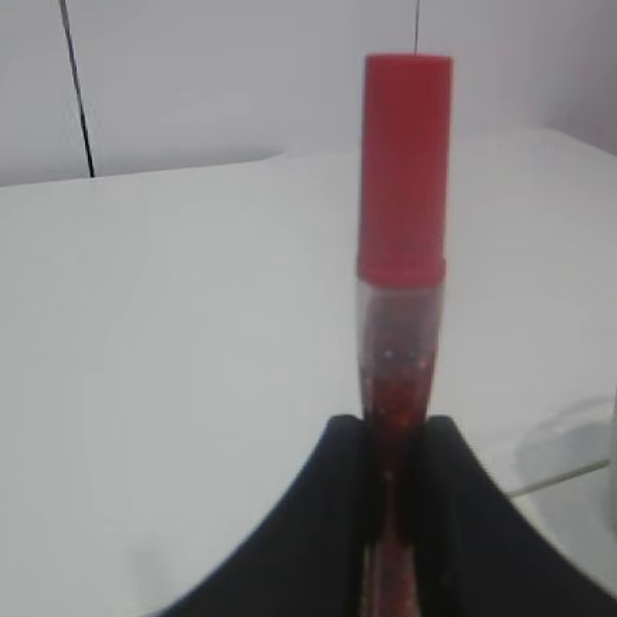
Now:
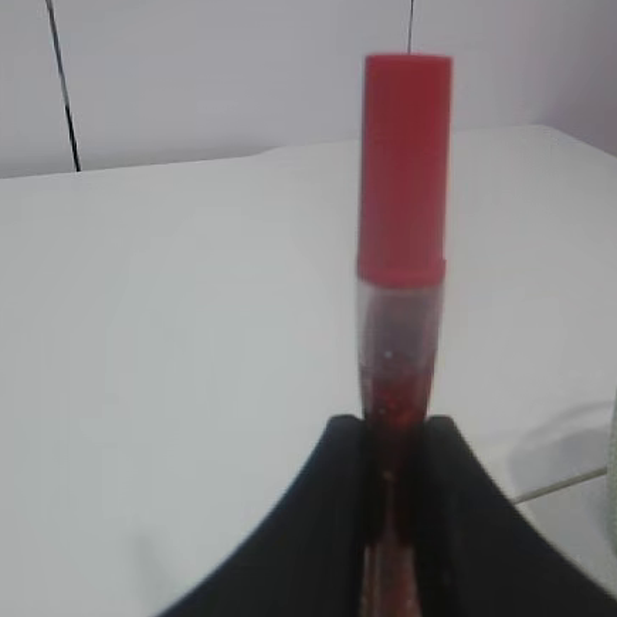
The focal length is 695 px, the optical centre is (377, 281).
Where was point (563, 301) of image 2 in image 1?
[567, 300]
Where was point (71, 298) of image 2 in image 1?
[89, 299]
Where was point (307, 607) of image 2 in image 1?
on the gripper
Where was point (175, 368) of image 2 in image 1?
[191, 366]
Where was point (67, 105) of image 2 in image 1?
[81, 111]
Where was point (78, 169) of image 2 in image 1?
[91, 174]
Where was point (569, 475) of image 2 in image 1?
[573, 468]
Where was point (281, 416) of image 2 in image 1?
[294, 412]
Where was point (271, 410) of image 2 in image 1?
[285, 406]
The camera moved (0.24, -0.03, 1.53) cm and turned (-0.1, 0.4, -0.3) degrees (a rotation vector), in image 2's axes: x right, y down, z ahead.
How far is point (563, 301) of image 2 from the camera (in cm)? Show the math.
Match in image 1: (567, 300)
Lens distortion: small
Corrected for the turn = (567, 300) rotated by (0.1, -0.4, 0.3) degrees = (562, 300)
Parallax in x = 562 − 563 = -1 px, too small to triangulate
Depth ≈ 57.0 cm
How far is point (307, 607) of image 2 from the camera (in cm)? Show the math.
Match in image 1: it moves with the camera, so can't triangulate
Depth ≈ 6.7 cm
